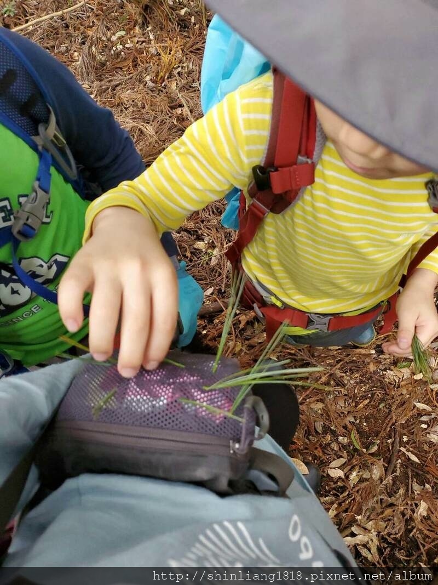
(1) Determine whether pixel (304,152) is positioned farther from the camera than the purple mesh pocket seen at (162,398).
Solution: Yes
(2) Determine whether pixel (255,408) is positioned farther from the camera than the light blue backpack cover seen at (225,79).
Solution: No
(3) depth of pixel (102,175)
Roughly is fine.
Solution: 0.83 meters
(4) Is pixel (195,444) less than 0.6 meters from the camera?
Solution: Yes
